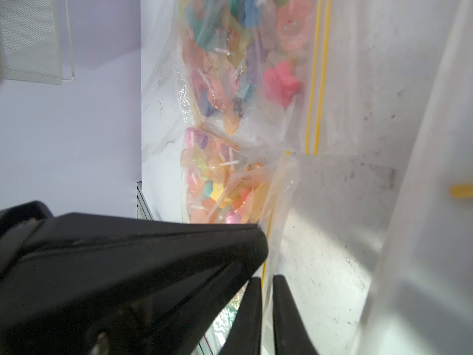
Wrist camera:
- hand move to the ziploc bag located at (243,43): left: 1.6 cm / up: 10.2 cm / forward: 10.5 cm
